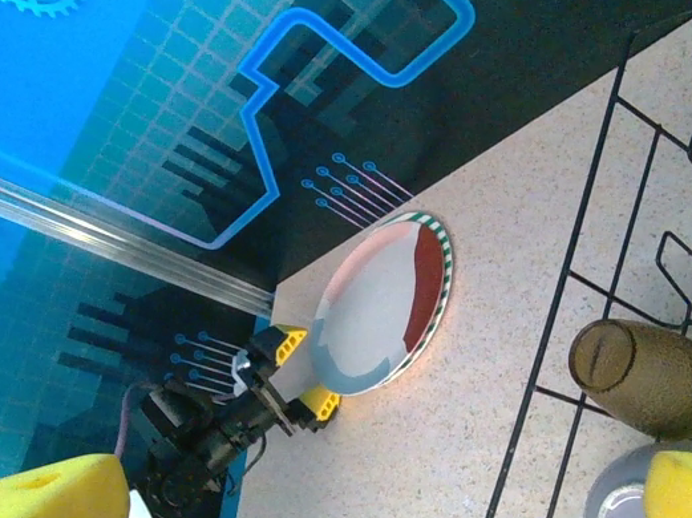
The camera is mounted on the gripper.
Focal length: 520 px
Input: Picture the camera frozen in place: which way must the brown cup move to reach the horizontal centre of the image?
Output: Left.
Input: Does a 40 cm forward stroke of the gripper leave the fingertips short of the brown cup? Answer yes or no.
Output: No.
